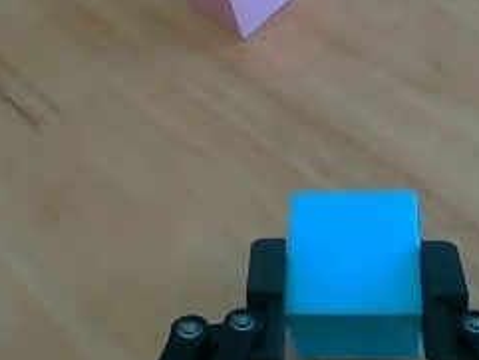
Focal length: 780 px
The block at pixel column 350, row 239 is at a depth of 175 millimeters.
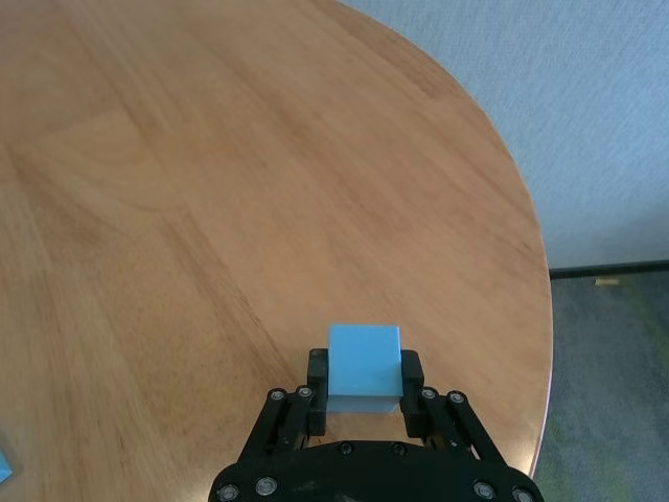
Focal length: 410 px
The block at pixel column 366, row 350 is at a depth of 166 millimeters.
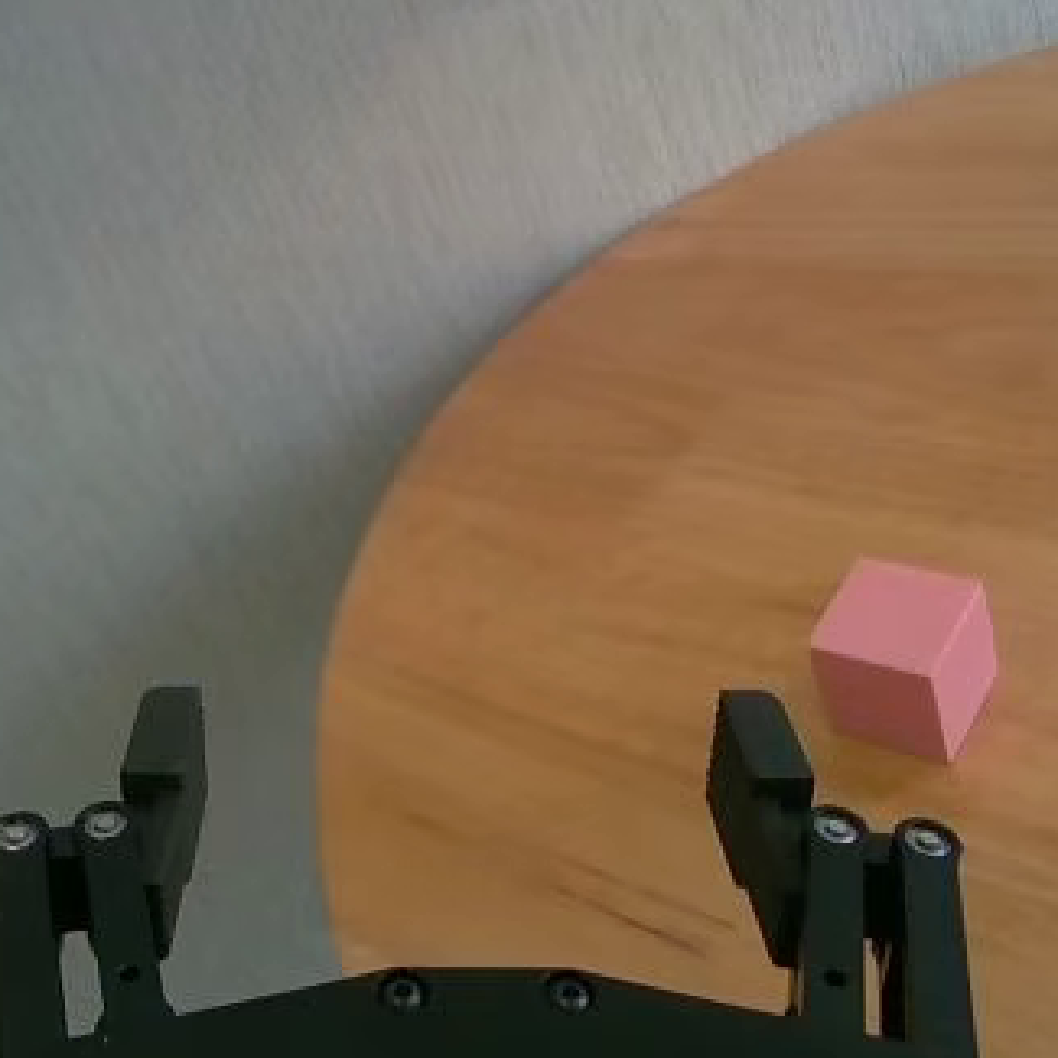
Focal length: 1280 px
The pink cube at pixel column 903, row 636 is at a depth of 286 millimeters.
